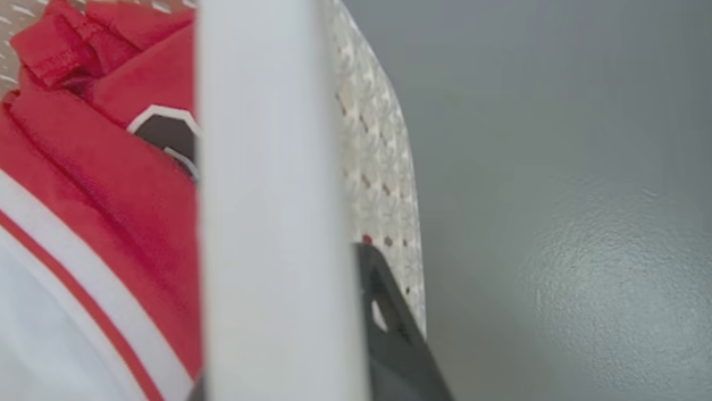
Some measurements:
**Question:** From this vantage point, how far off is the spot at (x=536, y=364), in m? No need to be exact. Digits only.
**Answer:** 0.25

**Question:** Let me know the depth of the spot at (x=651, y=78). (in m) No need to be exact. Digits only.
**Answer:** 0.26

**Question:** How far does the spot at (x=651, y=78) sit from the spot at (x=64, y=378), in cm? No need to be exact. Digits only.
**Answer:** 26

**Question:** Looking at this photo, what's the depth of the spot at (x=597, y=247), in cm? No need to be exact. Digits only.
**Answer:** 26

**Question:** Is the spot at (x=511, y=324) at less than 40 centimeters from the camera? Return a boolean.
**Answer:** true

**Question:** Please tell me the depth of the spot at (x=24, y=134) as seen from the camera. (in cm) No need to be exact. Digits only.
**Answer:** 17

